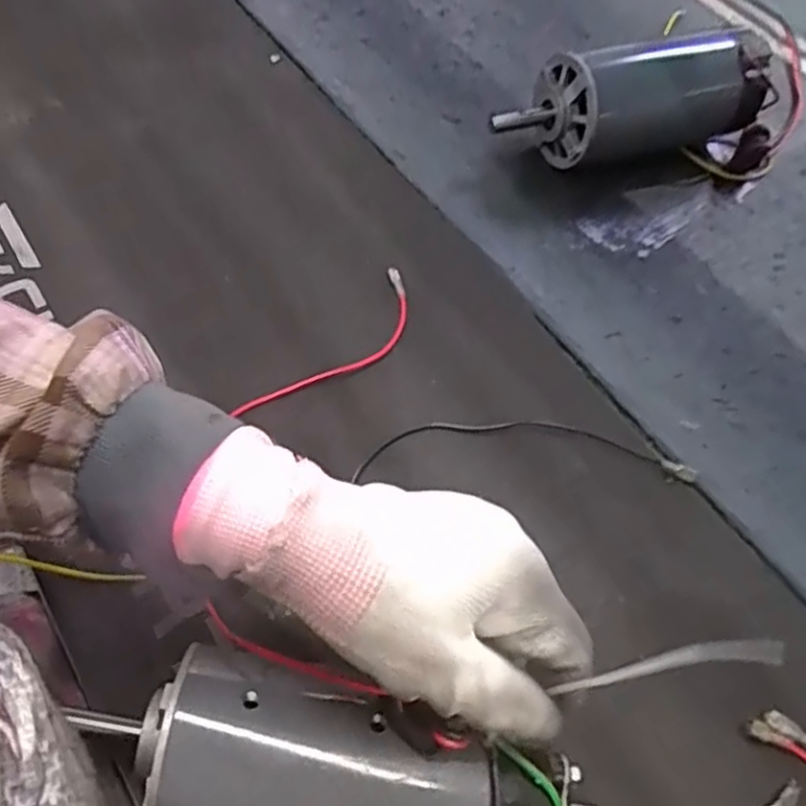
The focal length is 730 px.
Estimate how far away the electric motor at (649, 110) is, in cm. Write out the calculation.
Endpoints: (488, 126), (771, 80)
Physical span: about 22.0 cm
Span in the image = sqrt((771 - 488)^2 + (126 - 80)^2) = 287 px
Distance from the camera = focal length * physical span / span in the image = 730 * 22.0 / 287 = 56.0 cm
